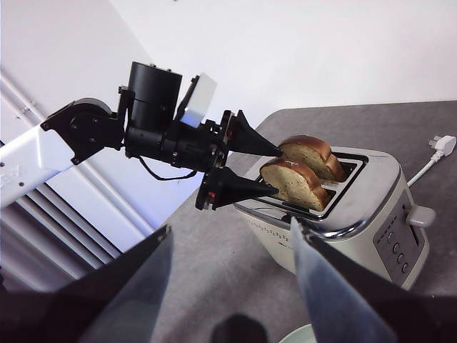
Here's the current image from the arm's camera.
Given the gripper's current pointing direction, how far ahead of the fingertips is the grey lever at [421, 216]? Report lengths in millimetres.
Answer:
229 millimetres
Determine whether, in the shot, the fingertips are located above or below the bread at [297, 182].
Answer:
below
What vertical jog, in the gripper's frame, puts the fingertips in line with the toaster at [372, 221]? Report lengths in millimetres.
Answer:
115 millimetres down
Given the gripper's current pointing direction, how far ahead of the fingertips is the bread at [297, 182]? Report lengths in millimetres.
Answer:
288 millimetres
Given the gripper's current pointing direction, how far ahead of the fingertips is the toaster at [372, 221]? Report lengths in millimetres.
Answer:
207 millimetres
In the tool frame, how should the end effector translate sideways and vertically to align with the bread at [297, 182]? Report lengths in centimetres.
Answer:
8.7 centimetres right, 10.2 centimetres down
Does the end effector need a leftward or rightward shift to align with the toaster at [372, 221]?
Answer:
right
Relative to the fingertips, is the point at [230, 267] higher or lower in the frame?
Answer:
lower
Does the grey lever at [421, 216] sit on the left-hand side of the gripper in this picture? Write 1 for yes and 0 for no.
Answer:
0
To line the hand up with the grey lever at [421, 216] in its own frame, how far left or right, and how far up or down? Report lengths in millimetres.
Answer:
227 millimetres right, 121 millimetres down
